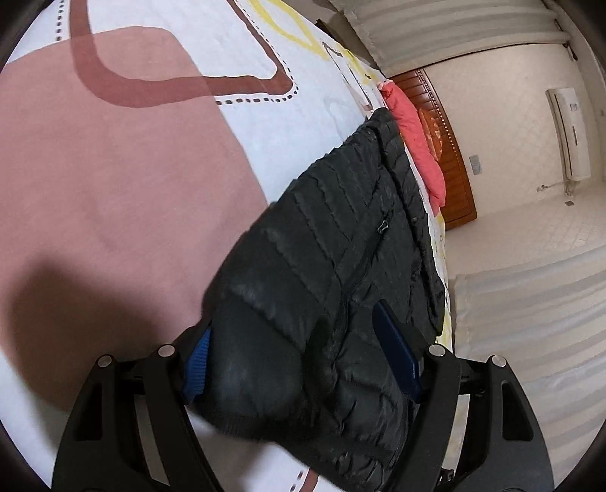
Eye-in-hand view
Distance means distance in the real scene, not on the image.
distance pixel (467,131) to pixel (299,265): 199 cm
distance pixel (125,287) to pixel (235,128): 12 cm
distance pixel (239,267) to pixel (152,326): 5 cm
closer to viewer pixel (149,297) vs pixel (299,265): pixel (149,297)
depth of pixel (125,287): 7 cm
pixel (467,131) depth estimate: 134 cm
